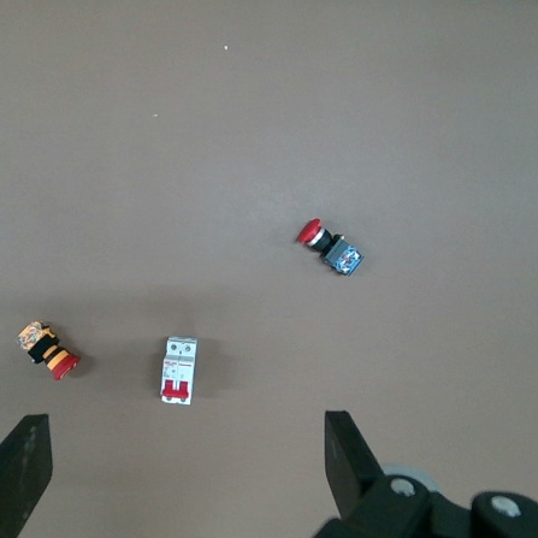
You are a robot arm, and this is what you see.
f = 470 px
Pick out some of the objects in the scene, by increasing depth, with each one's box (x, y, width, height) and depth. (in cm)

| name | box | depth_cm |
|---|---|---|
| white circuit breaker | [160, 337, 37, 67] | 55.3 |
| orange and black connector | [18, 321, 61, 59] | 58.8 |

